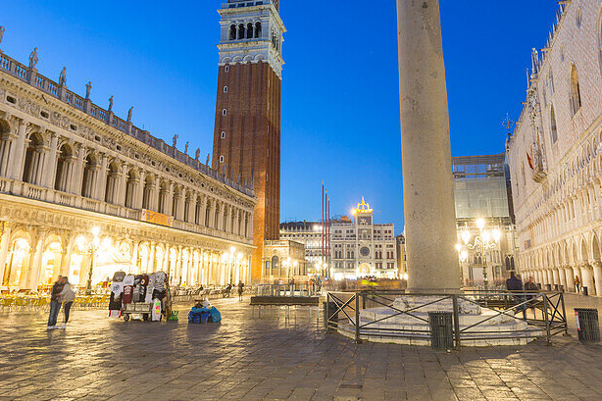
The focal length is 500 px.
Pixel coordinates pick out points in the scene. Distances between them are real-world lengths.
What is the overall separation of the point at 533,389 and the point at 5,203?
1006 inches

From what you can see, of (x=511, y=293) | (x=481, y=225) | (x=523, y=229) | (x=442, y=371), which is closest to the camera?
(x=442, y=371)

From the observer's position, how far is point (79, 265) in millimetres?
31083

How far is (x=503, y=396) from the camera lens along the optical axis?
6.16 metres

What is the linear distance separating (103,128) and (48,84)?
5046 millimetres

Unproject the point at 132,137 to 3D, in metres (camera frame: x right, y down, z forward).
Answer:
(-12.18, -4.70, 36.17)

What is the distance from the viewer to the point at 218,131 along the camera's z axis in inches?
2786

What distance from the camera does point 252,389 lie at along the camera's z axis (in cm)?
656

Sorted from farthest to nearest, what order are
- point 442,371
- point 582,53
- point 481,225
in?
point 582,53 → point 481,225 → point 442,371

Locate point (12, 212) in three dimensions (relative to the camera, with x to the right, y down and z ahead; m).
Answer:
(-14.34, 0.44, 25.45)

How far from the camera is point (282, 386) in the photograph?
22.1 feet

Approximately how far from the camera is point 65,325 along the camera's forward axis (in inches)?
588

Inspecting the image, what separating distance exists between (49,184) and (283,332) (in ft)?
67.8

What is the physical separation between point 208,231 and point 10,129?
2503 cm

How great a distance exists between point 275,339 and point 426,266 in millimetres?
3872

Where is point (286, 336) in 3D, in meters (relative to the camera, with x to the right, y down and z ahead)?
(-0.32, 3.23, 12.59)

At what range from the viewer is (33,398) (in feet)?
19.7

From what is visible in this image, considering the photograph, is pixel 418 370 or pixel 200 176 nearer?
pixel 418 370

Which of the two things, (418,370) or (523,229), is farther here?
(523,229)

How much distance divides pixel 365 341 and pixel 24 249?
71.8ft

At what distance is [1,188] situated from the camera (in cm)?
2508

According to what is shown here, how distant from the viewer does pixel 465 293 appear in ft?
46.1

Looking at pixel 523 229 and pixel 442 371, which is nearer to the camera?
pixel 442 371
